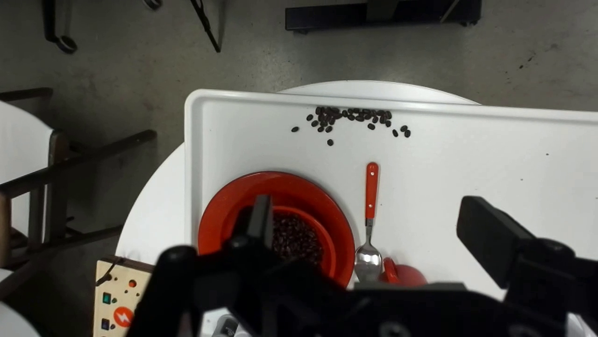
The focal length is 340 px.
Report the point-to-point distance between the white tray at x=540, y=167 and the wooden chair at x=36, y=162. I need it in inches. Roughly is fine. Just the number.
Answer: 48
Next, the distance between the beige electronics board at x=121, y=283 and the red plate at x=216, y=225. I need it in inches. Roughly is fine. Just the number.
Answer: 10
